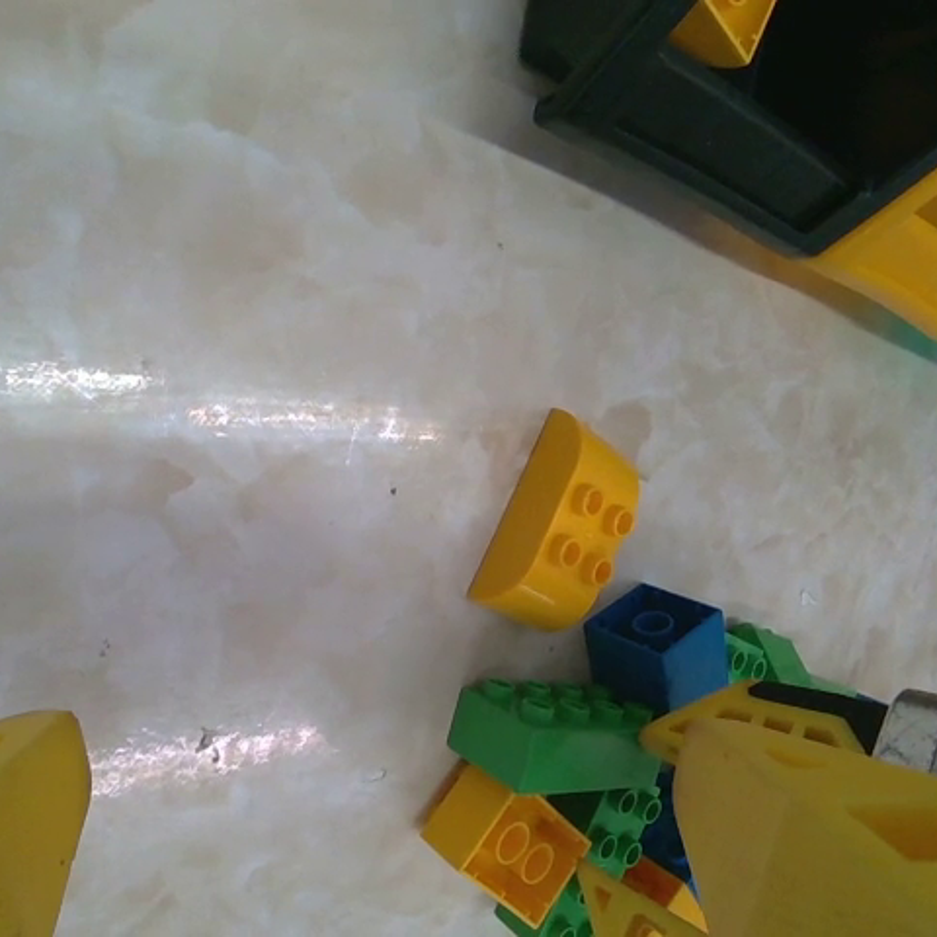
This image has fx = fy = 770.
Would a gripper entering from the right border of the photo reach the green lego at pixel 611,818 sooner than one entering from the left border?

yes

Which is safer from a crop that removes the top part of the photo, the green lego at pixel 611,818 or the blue brick at pixel 654,643?

the green lego

